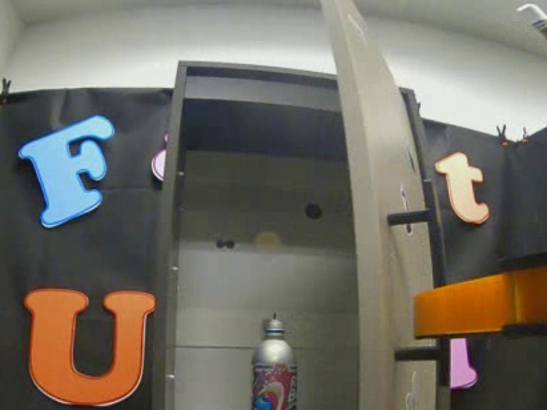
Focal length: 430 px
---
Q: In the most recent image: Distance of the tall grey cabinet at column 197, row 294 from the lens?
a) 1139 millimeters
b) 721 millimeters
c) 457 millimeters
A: b
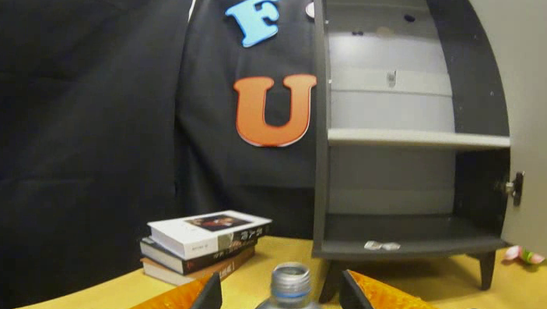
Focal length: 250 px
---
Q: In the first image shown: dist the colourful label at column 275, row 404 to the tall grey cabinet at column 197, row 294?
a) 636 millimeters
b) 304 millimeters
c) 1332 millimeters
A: b
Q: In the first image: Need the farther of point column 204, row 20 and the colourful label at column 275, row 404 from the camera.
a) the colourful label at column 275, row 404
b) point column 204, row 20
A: b
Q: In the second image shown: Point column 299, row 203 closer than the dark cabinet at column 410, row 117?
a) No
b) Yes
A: a
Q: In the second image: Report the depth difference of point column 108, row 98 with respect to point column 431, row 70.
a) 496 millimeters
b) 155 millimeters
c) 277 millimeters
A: b
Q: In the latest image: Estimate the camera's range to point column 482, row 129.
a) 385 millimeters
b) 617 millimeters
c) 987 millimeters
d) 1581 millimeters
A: a
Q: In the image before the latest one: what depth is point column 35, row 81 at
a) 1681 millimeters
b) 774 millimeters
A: a
